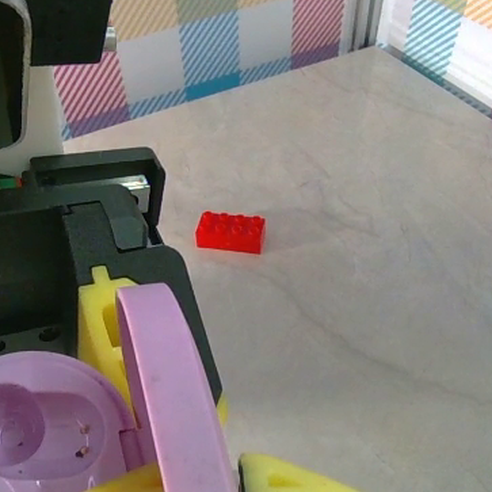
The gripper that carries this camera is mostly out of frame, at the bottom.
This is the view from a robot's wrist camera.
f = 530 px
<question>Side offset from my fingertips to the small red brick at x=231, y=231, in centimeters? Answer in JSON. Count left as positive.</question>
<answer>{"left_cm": -1.6}</answer>
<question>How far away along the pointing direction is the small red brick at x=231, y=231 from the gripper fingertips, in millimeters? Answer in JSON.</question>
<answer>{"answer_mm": 412}</answer>
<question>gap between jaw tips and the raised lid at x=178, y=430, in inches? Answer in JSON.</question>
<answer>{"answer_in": 1.2}</answer>
